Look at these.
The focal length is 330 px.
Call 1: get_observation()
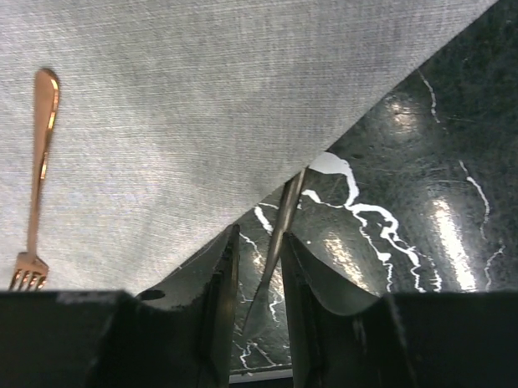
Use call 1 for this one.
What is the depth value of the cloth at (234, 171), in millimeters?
about 161 mm
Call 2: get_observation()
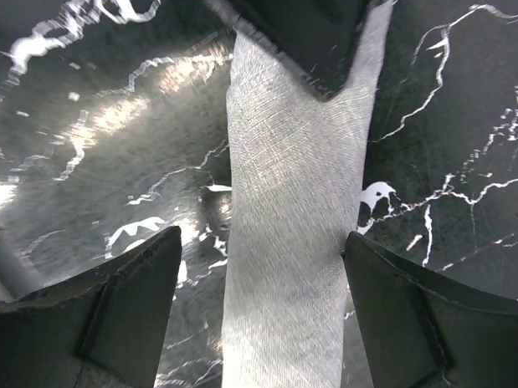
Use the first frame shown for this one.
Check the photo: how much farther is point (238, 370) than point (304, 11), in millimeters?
about 185 mm
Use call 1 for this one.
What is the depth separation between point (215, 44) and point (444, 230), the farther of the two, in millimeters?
about 38 mm
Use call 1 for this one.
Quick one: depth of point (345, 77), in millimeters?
about 126 mm
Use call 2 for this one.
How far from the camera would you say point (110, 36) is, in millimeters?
about 165 mm
